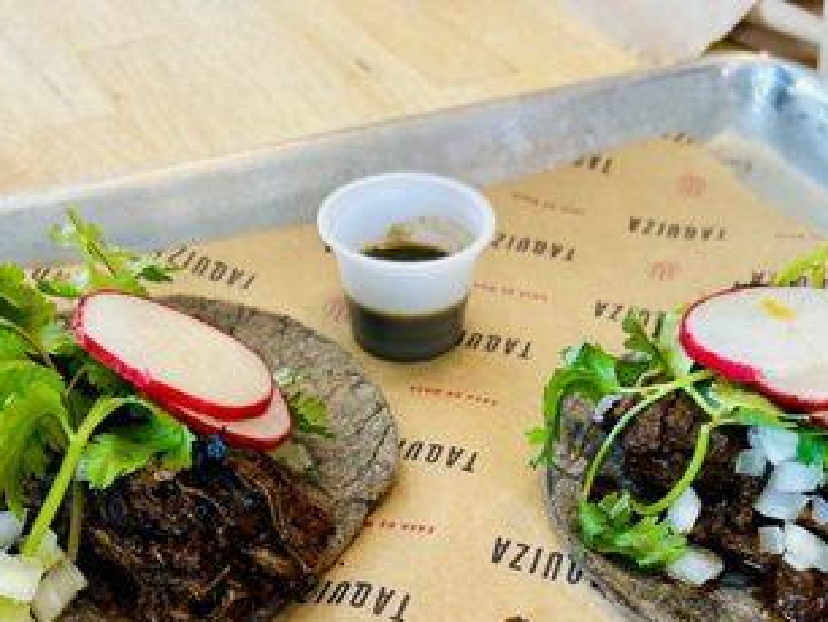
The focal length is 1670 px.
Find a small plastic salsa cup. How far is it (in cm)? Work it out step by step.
Location: (407, 258)
Edge pixels: (404, 174), (409, 358)
Span in pixels = sqrt((409 - 404)^2 + (358 - 174)^2) = 184 px
Actual span ≈ 4.4 cm
Depth = focal length * actual span / span in pixels = 1670 * 4.4 / 184 = 39.9 cm
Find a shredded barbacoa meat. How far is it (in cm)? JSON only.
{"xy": [136, 531], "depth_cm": 33.9}
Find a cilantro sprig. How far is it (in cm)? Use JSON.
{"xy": [33, 393], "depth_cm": 32.6}
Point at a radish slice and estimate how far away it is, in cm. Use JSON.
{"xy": [780, 331], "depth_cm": 34.8}
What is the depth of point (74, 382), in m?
0.339
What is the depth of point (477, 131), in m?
0.444
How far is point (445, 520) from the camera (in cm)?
36.6
